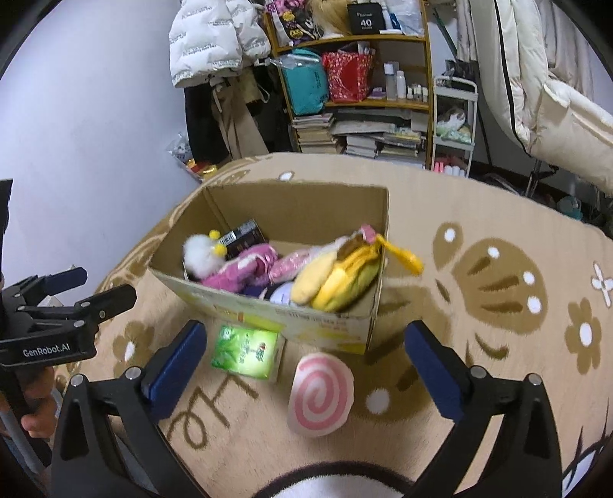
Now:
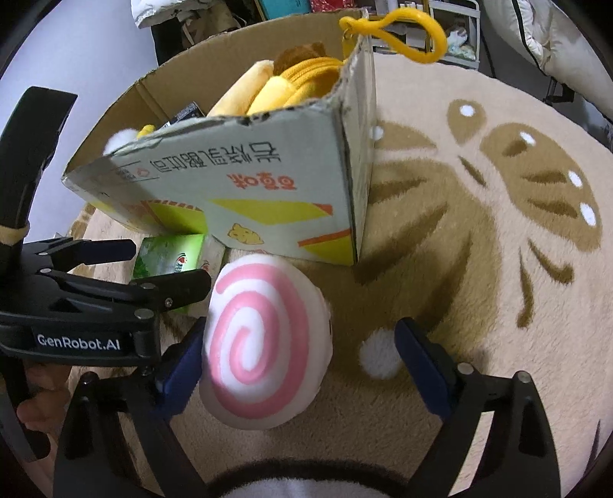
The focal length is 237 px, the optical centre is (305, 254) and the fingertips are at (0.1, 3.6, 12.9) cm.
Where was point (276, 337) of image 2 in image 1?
[332, 392]
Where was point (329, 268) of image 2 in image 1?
[351, 355]
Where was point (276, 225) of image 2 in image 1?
[328, 338]
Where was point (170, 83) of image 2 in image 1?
[234, 198]
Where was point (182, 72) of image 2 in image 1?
[246, 193]
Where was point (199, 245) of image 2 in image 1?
[274, 340]
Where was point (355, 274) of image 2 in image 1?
[365, 359]
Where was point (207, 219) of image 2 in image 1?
[286, 328]
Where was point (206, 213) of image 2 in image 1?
[288, 326]
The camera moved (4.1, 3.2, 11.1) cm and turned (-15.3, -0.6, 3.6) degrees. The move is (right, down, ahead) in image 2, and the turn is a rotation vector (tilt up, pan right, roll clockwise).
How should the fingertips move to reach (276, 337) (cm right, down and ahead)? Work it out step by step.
Match in image 1: (332, 392)
Lens distortion: too large to triangulate
Estimated depth ≈ 8.8 cm
Right of the camera = (x - centre x) · depth / focal length = (276 - 305) · 8.8 / 237 = -1.1 cm
Down from the camera = (y - centre y) · depth / focal length = (337 - 254) · 8.8 / 237 = 3.1 cm
From the fingertips = (right, down, depth) - fingertips = (-1.1, 3.1, 8.8) - (0.1, 3.6, 12.9) = (-1.2, -0.5, -4.1) cm
Is that point where the fingertips would close? maybe
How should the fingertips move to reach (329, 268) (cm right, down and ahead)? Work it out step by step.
Match in image 1: (351, 355)
Lens distortion: too large to triangulate
Estimated depth ≈ 14.7 cm
Right of the camera = (x - centre x) · depth / focal length = (329 - 305) · 14.7 / 237 = 1.5 cm
Down from the camera = (y - centre y) · depth / focal length = (268 - 254) · 14.7 / 237 = 0.9 cm
From the fingertips = (right, down, depth) - fingertips = (1.5, 0.9, 14.7) - (0.1, 3.6, 12.9) = (1.4, -2.7, 1.8) cm
Is that point where the fingertips would close? no
